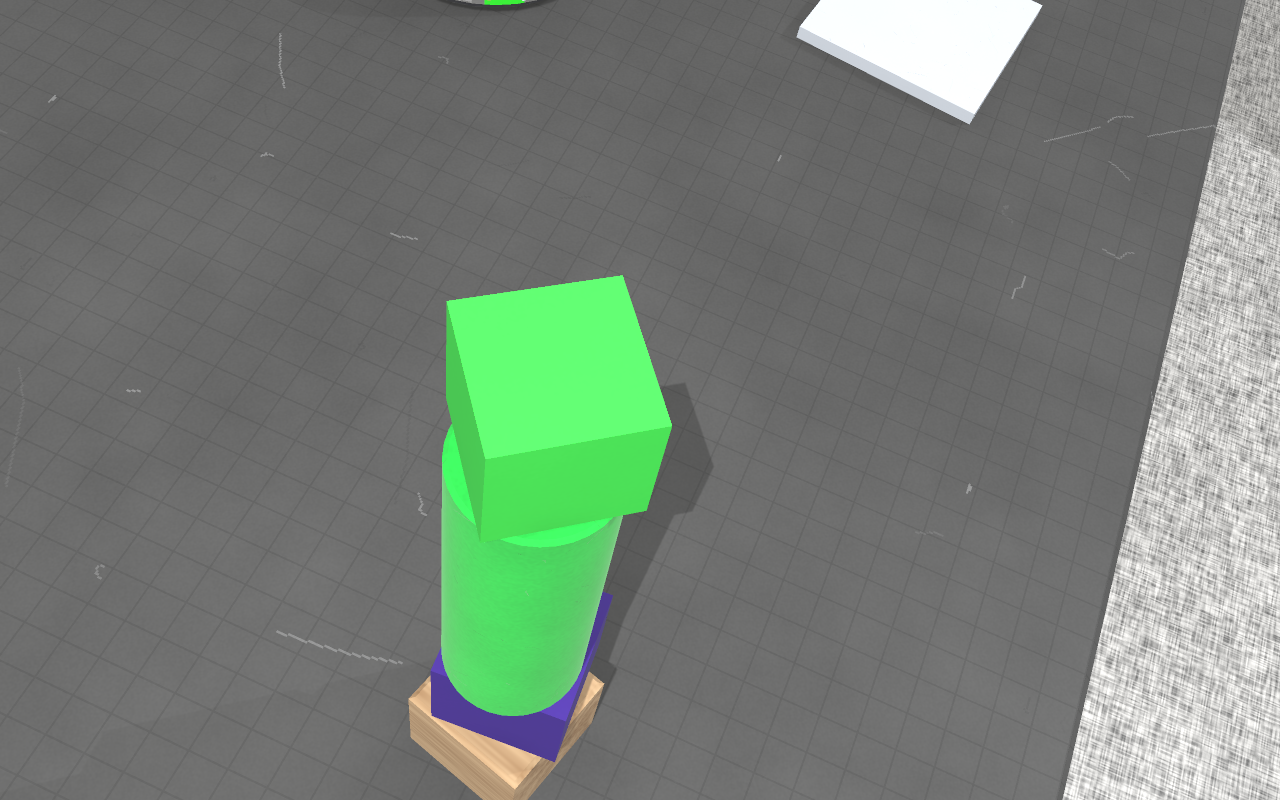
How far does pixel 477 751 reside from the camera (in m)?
0.280

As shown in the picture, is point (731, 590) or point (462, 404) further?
point (731, 590)

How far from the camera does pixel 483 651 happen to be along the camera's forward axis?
22.8 cm

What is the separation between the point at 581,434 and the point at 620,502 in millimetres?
22

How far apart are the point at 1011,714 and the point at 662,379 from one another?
0.131 m

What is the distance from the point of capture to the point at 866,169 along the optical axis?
1.402 ft

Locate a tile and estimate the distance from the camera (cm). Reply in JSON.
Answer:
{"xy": [925, 44], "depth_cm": 45.6}

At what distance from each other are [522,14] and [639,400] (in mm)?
304

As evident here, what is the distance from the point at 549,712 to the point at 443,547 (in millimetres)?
60

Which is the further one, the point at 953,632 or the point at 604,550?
the point at 953,632

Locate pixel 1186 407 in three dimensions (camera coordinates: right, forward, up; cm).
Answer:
(64.8, 153.4, -0.9)

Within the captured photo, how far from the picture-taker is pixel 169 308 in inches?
14.34

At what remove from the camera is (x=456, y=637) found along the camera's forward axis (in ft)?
0.765

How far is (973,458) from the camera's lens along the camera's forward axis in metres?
0.374

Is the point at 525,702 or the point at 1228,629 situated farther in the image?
the point at 1228,629

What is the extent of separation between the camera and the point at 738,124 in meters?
0.430

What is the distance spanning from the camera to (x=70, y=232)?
0.373 meters

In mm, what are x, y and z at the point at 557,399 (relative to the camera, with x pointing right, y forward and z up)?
(-11, 171, 0)
